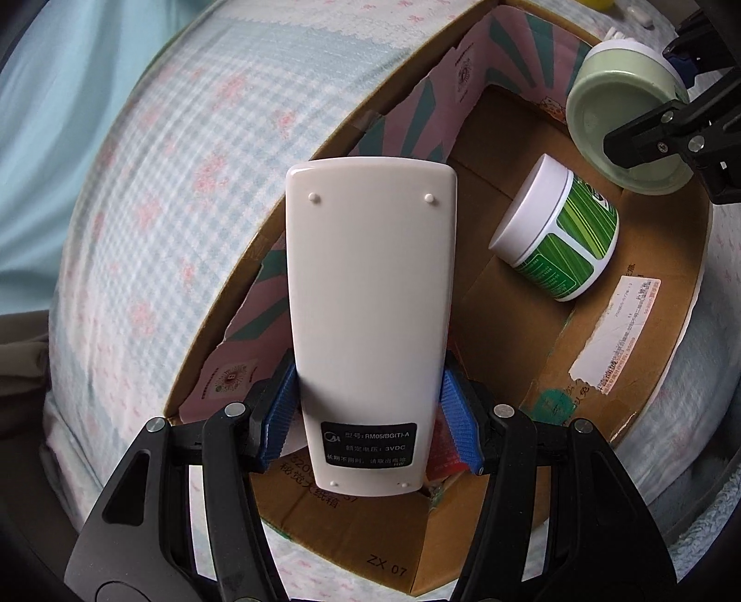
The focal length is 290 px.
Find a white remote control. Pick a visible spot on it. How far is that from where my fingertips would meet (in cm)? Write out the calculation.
Where the fingertips would meet: pixel (369, 364), depth ≈ 13.1 cm
White remote control: pixel (371, 297), depth ≈ 9.5 cm
Forward = object depth - fingertip depth = 9.5 - 13.1 = -3.6 cm
Right of the fingertips ≈ 0.1 cm
Down from the fingertips ≈ -3.2 cm
Distance = √(forward² + right² + down²) = √((-3.6)² + 0.1² + (-3.2)²) = 4.8 cm
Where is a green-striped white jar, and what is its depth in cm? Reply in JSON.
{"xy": [556, 236], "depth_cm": 11.4}
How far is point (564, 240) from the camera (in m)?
0.11
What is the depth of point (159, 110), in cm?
26.4
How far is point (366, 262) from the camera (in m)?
0.09
